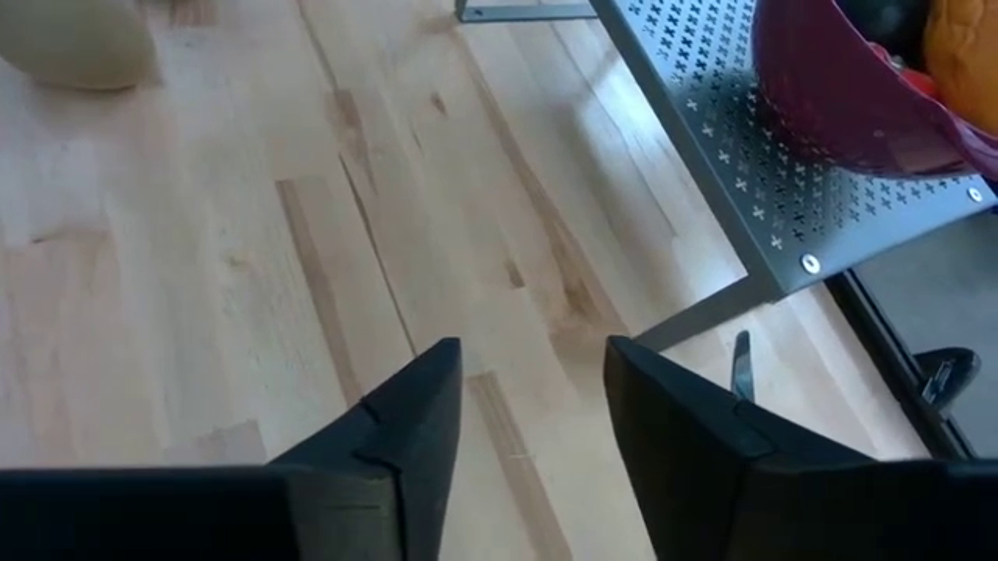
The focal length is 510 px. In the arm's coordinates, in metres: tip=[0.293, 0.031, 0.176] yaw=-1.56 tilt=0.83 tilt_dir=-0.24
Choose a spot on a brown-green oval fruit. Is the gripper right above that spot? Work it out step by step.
Brown-green oval fruit: at (74, 41)
Going straight down, the gripper lands at: (424, 455)
Error right in the image ≈ -0.205 m
Error up in the image ≈ 0.197 m
Image right, in the arm's axes = (cos(yaw), sin(yaw)) = (cos(-1.56), sin(-1.56)) = (0.011, -1.000)
Image up, in the arm's axes = (-sin(yaw), cos(yaw)) = (1.000, 0.011)
Move = error right * image right + error up * image up = -0.205 * (0.011, -1.000) + 0.197 * (1.000, 0.011) = (0.195, 0.207) m
New position = tip + move = (0.293, 0.031) + (0.195, 0.207) = (0.488, 0.238) m
Distance to move = sqrt(0.195^2 + 0.207^2) = 0.284 m
Lined up (within 0.02 m)? 0.284 >= 0.02, so no
